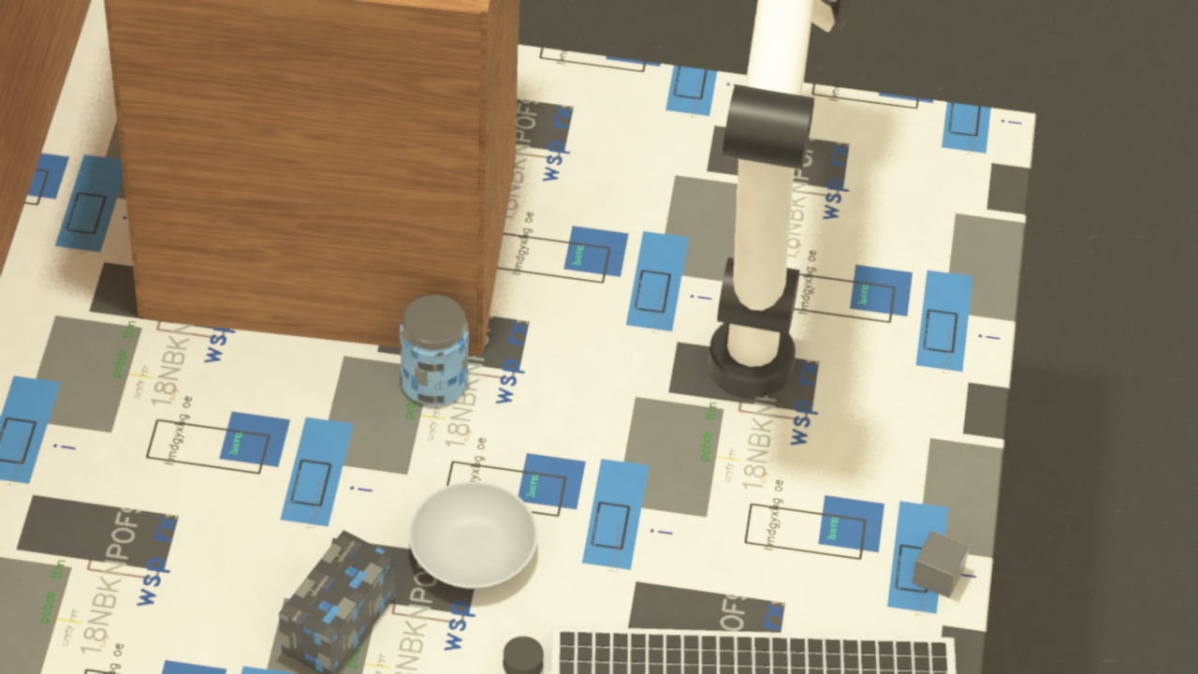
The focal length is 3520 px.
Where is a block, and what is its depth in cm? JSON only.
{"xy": [940, 564], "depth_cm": 381.2}
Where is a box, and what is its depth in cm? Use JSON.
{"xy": [337, 604], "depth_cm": 371.3}
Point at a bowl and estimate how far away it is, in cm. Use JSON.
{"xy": [473, 534], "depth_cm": 386.4}
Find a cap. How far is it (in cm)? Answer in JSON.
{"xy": [523, 656], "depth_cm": 374.9}
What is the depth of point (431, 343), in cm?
388.4
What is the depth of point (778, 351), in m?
4.00
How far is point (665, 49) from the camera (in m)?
5.30
